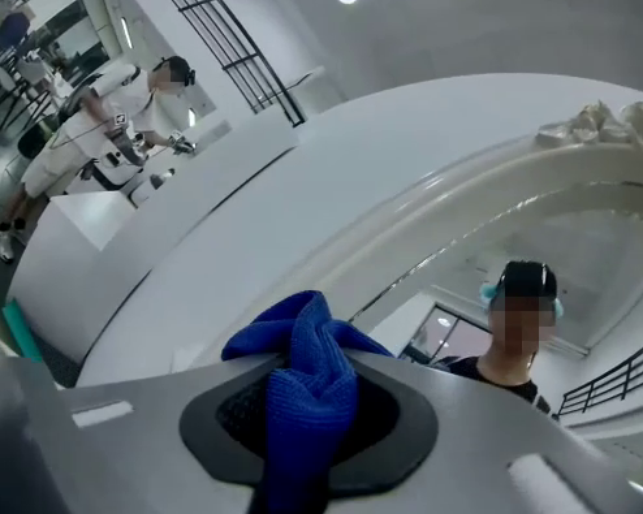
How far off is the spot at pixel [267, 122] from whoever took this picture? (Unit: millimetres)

849 mm.

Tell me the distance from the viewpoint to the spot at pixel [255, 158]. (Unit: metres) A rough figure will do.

0.87 m.

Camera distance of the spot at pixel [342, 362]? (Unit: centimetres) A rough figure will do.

8 cm.

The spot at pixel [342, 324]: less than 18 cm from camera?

Yes.

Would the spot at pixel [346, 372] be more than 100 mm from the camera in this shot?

No.

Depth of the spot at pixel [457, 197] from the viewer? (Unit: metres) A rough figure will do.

0.11 m.

